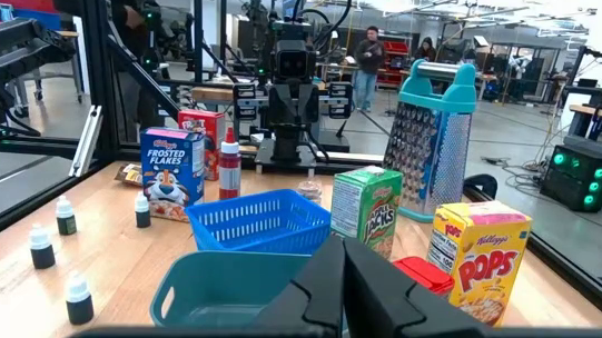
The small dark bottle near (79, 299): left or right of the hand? left
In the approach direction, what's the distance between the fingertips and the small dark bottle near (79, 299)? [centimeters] 16.0 cm
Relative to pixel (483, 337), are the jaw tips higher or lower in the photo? higher
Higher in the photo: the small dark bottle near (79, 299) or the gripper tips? the gripper tips
